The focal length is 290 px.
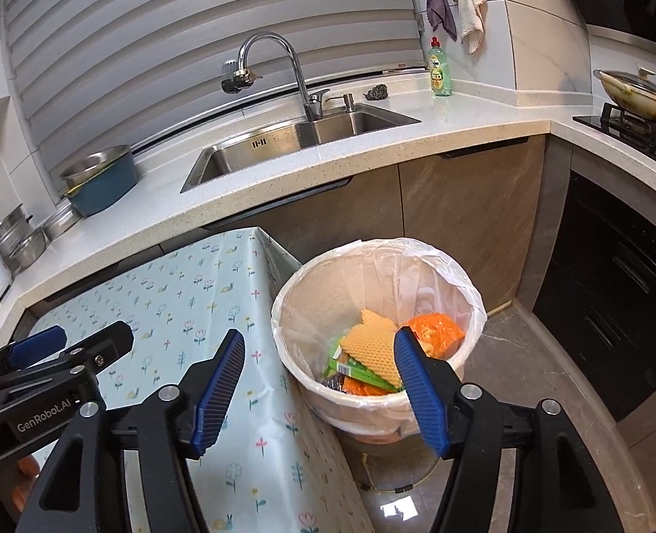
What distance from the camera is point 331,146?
0.558 meters

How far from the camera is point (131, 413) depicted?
6.2 cm

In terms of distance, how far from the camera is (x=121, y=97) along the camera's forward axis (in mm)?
742

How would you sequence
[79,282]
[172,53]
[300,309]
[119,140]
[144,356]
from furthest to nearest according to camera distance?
[119,140] → [172,53] → [79,282] → [300,309] → [144,356]

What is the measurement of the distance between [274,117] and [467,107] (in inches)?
25.48

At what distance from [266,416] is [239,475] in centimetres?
6.2

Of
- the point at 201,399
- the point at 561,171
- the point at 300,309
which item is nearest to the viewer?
the point at 201,399

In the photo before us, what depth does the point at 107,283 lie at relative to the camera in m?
0.494

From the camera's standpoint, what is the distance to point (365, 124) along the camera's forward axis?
2.818ft

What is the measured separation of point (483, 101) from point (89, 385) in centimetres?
105.3

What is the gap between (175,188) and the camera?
0.615 m

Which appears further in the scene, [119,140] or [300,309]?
[119,140]

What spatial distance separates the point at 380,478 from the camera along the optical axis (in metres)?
0.727

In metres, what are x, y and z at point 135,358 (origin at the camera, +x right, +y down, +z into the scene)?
(-0.255, 0.124, 0.316)

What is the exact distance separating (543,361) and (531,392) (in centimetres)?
14.4

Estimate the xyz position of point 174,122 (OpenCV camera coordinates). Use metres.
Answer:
(-0.564, -0.531, 0.883)

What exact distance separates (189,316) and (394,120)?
0.644m

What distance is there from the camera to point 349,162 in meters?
0.514

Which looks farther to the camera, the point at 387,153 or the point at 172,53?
the point at 172,53

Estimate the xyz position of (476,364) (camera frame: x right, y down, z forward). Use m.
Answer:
(0.542, 0.358, 0.934)

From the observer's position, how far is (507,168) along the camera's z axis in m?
0.634

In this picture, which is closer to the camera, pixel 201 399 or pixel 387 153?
pixel 201 399

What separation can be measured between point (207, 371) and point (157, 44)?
1.148 meters
